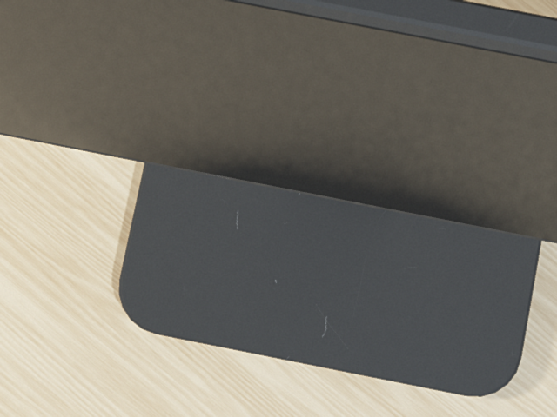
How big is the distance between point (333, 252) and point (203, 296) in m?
0.07

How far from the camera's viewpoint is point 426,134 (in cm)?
40.1

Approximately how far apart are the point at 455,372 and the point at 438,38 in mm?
388

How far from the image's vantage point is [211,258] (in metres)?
0.66

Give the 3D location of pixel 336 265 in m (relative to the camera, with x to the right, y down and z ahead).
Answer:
(0.031, 0.031, 0.661)

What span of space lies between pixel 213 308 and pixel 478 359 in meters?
0.14

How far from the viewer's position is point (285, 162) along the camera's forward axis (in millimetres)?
513

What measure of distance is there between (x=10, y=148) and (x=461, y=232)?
252mm

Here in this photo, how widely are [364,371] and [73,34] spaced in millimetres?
342

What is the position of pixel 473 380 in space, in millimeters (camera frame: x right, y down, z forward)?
(103, 92, 653)

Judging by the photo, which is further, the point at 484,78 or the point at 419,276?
the point at 419,276

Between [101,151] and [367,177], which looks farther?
[101,151]

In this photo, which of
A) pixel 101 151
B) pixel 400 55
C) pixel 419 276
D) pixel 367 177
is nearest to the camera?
pixel 400 55

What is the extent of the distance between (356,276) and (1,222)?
19.7 cm

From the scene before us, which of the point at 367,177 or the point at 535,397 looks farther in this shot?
the point at 535,397

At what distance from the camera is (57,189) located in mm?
677

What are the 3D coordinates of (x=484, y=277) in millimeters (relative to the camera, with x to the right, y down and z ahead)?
(111, 37, 660)

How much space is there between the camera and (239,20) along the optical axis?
30.9cm

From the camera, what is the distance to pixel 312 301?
659 millimetres

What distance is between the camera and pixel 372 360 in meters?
0.66

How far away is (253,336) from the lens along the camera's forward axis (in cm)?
65.6

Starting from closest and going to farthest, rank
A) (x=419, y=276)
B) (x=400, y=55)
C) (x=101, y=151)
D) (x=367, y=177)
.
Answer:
(x=400, y=55) → (x=367, y=177) → (x=101, y=151) → (x=419, y=276)

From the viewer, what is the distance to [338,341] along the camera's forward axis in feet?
2.15
